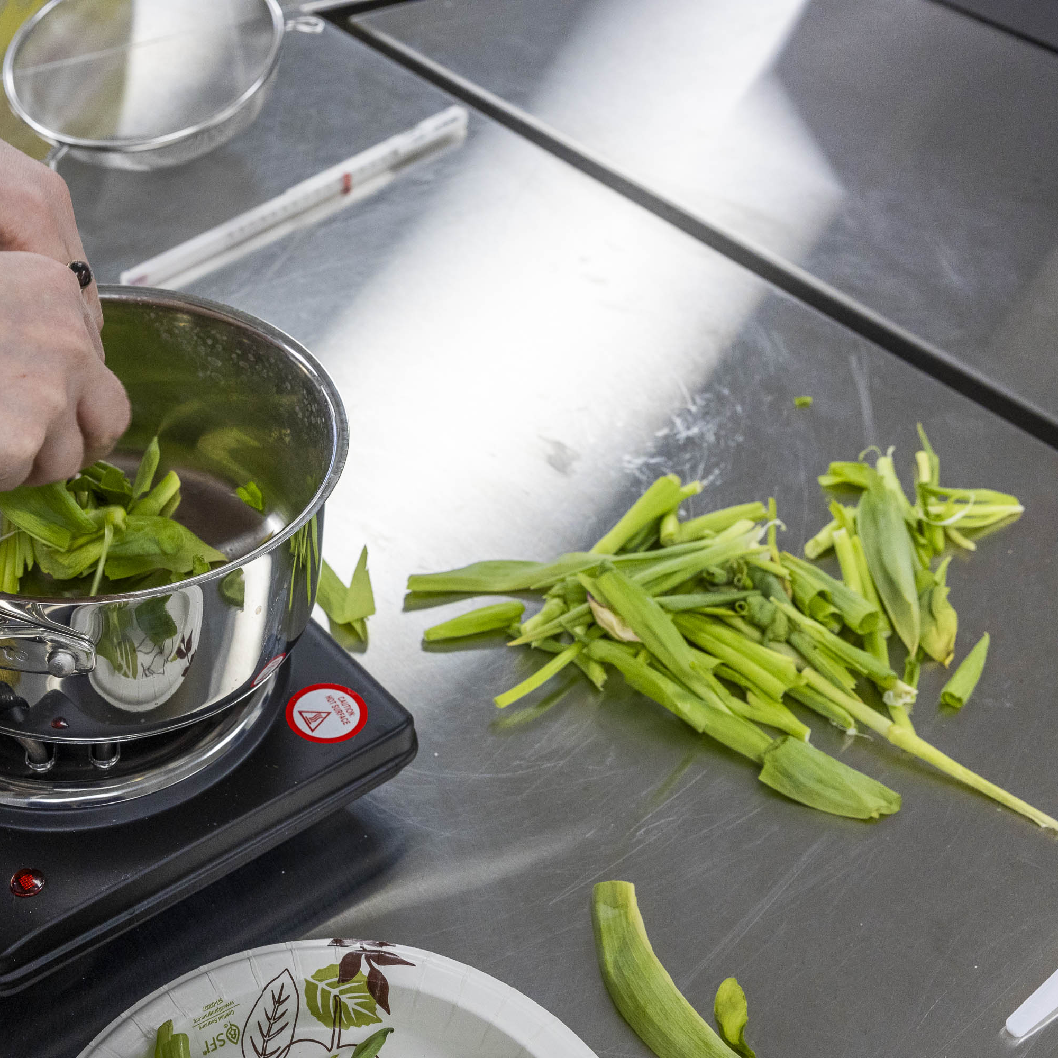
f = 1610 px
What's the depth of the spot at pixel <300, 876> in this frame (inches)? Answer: Somewhere near 23.8 in.
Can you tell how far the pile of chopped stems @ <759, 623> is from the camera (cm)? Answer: About 68.1 cm.
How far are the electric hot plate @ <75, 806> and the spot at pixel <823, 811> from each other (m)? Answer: Around 0.293 m.
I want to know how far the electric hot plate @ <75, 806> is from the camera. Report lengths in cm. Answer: 56.9 cm from the camera.
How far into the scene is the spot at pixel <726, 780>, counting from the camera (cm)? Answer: The camera is 64.5 cm from the spot at pixel <726, 780>.
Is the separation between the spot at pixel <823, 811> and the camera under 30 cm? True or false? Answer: False.
